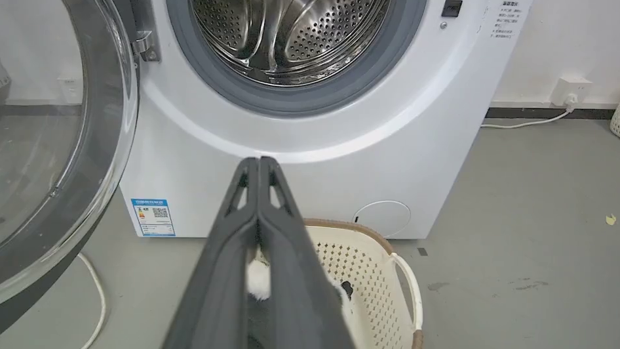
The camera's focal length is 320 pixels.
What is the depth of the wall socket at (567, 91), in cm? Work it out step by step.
Actual span ≈ 11.9 cm
Opposite edges: (552, 91), (590, 91)
Span in the image = 590 - 552 = 38 px
Distance = focal length * actual span / span in the image = 320 * 11.9 / 38 = 100.2 cm
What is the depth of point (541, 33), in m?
0.941
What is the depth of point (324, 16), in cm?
73.8
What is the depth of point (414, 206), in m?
0.608
